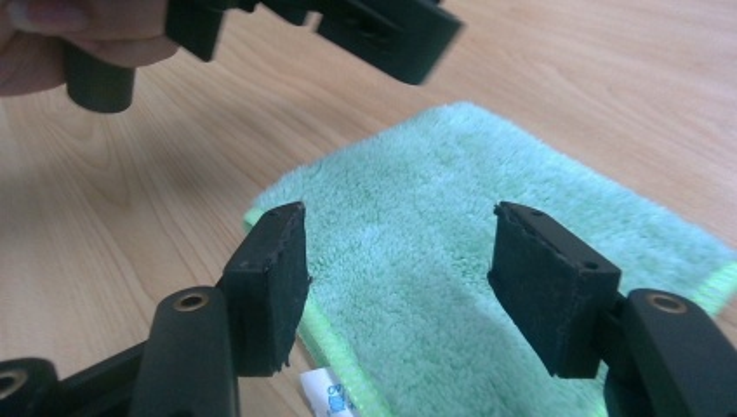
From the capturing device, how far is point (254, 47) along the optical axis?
28.6cm

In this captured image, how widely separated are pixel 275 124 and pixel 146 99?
4.15 inches

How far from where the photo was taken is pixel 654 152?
173mm

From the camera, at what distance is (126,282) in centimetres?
15.9

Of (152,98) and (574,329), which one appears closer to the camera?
(574,329)

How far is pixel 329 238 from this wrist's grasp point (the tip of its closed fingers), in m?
0.030

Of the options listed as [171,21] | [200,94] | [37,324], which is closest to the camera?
[171,21]

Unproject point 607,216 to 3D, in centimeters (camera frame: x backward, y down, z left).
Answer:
(-12.9, 0.2, -8.3)

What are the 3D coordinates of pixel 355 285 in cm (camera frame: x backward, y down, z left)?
(-12.3, 2.5, 0.4)

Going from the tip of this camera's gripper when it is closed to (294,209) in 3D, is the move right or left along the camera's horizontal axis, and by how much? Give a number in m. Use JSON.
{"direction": "left", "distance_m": 0.027}

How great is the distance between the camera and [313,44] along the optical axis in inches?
10.93

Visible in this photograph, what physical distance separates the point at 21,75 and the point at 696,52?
1.091 feet

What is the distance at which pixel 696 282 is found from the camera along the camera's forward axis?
10.8 centimetres

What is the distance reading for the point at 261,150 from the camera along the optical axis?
206mm

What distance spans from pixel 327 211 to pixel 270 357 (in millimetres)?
74

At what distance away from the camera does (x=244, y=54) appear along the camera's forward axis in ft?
0.920

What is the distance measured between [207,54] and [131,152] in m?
0.133

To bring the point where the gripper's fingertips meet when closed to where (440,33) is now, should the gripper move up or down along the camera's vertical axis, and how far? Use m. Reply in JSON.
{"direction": "up", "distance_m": 0.057}

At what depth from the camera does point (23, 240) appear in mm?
182

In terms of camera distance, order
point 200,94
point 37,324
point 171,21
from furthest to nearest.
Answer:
1. point 200,94
2. point 37,324
3. point 171,21

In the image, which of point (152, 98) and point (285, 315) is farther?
point (152, 98)

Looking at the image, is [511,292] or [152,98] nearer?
[511,292]

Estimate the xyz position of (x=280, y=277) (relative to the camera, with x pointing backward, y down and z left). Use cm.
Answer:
(-7.4, 1.3, 1.7)

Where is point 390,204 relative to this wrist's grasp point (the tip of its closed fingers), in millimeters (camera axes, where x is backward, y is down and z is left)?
(-29, -10, 0)

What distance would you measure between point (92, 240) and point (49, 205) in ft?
0.146

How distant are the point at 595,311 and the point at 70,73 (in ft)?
0.616

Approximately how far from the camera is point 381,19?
10.4 centimetres
